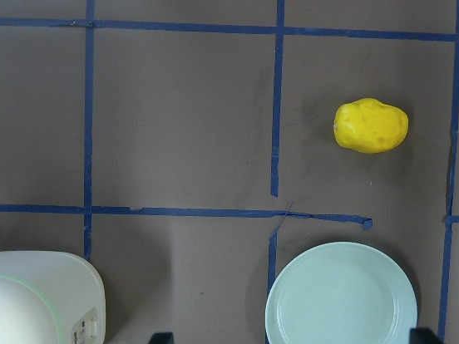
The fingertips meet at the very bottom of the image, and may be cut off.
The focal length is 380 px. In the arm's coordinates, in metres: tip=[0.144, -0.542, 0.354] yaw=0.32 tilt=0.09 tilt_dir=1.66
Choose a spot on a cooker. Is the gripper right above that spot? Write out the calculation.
Cooker: at (39, 325)
Where the gripper would land: (265, 240)
Offset right in the picture ≈ -0.210 m
Offset up in the picture ≈ -0.054 m
Picture right, in the arm's axes = (cos(yaw), sin(yaw)) = (cos(0.32), sin(0.32)) = (0.949, 0.315)
Picture up, in the arm's axes = (-sin(yaw), cos(yaw)) = (-0.315, 0.949)
Move = offset right · picture right + offset up · picture up = -0.210 · (0.949, 0.315) + (-0.054) · (-0.315, 0.949) = (-0.182, -0.117) m
Goal = tip + move = (0.144, -0.542) + (-0.182, -0.117) = (-0.038, -0.659) m
Length of the move = √((-0.182)² + (-0.117)²) = 0.216 m
Lined up (within 0.02 m)? 0.216 ≥ 0.02, so no
